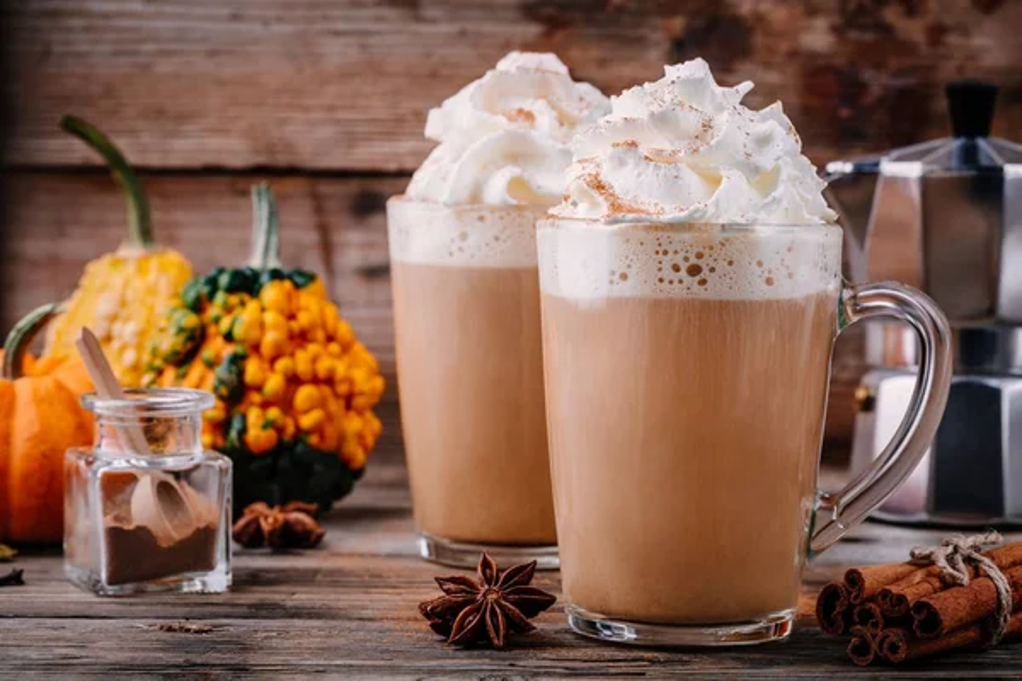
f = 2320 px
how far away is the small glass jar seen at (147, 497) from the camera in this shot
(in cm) 68.3 cm.
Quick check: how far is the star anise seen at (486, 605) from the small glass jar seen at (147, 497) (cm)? 11.8 cm.
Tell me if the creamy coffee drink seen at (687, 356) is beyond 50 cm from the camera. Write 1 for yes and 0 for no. 1
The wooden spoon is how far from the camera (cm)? 68.4 cm.
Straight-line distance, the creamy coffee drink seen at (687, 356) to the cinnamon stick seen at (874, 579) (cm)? 8.1 cm.
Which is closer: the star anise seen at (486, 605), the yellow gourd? The star anise.
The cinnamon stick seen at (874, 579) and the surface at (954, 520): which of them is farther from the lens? The surface at (954, 520).
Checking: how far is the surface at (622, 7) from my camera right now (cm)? 93.7 cm.
